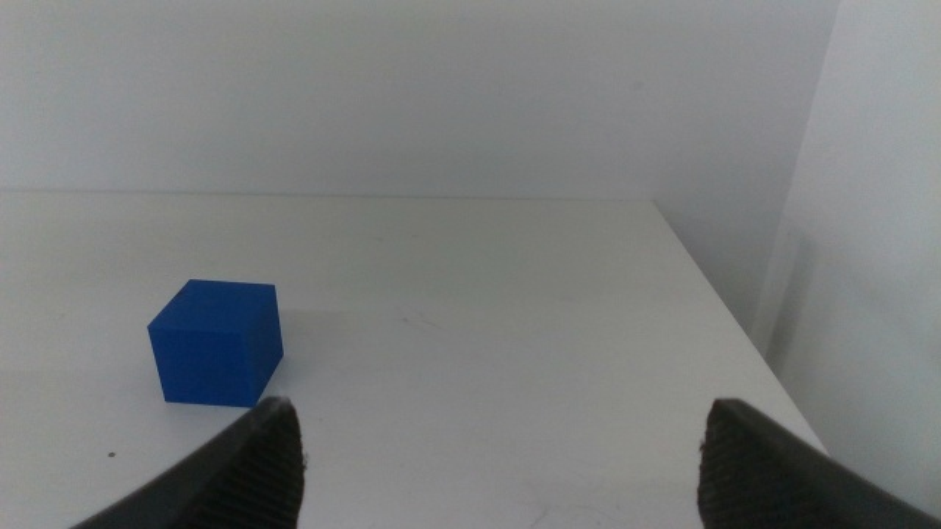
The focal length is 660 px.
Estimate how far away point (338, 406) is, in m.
0.372
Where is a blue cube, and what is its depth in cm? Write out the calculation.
Position in the image: (213, 329)
Edges: (151, 338), (281, 347)
Apparent size = sqrt((281 - 151)**2 + (347 - 338)**2) = 130 px
True size ~ 7.4 cm
Distance = focal length * true size / apparent size = 660 * 7.4 / 130 = 37.6 cm
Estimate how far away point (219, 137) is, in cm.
61.8
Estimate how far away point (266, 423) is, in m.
0.102
